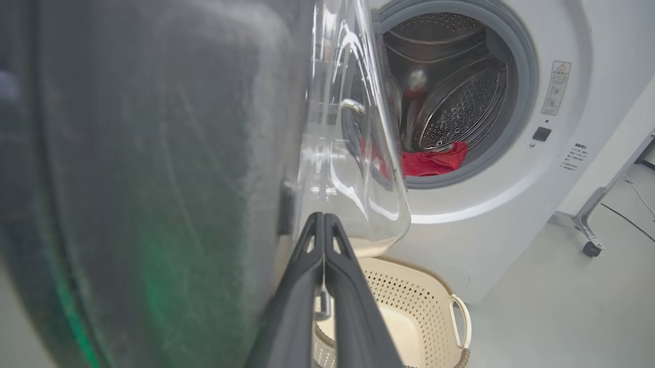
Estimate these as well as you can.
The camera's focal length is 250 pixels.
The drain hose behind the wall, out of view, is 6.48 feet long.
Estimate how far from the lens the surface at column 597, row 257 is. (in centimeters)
94.6

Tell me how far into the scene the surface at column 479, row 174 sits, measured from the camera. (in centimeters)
46.6

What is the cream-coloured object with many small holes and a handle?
A plastic laundry basket

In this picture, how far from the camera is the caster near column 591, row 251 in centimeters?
93.2

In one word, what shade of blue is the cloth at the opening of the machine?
Red

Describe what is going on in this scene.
A dark gripper points towards the front of a white washing machine whose clear door is open. A piece of fabric lies at the edge of the metal interior, and a perforated container sits on the floor below. A wheeled stand is partly visible on the right.

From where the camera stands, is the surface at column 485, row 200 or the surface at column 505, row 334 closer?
surface at column 485, row 200

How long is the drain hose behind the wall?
The drain hose is 6.48 feet long.

